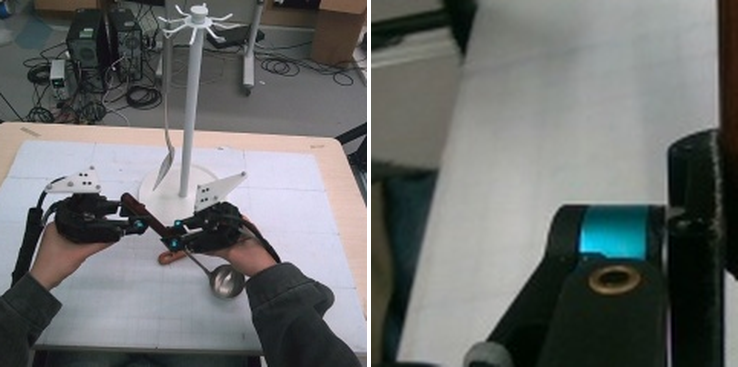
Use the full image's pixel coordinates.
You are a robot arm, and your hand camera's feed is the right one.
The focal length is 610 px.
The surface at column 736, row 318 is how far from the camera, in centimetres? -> 22 cm from the camera.
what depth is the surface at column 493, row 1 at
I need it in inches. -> It's 16 in away.
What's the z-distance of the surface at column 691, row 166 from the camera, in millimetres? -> Approximately 88 mm.
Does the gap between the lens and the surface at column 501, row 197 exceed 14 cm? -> Yep
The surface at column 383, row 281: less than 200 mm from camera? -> Nope
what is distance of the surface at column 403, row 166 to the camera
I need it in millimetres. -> The camera is 458 mm from the surface at column 403, row 166.
